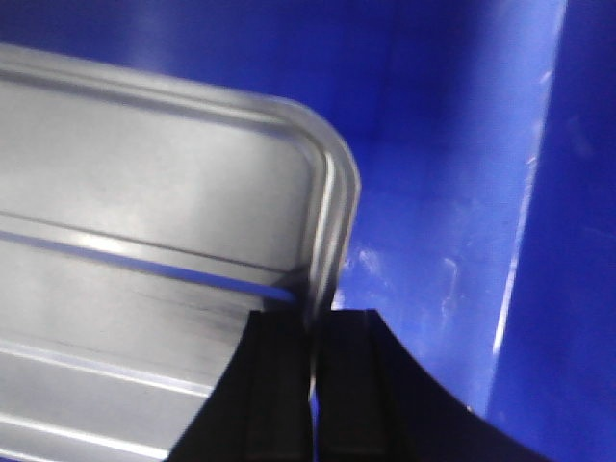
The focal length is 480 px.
depth from camera for the spot at column 252, row 270
Answer: approximately 11.9 cm
From the spot at column 253, row 150, how far is the spot at column 252, row 270?
Answer: approximately 3.0 cm
Along the viewing direction, how far away is the spot at column 296, row 374?
Answer: approximately 8.9 cm
how far the spot at column 400, row 345 from the spot at column 296, row 374
Answer: approximately 2.3 cm
Compute the depth of the spot at column 214, row 222 in camera coordinates.
Answer: approximately 11.8 cm
In the actual world, the spot at column 214, row 222 is how far from the spot at column 330, row 297?
Answer: approximately 3.4 cm
How far is the spot at column 253, row 150 from where the picture was taken?
Answer: approximately 11.2 cm
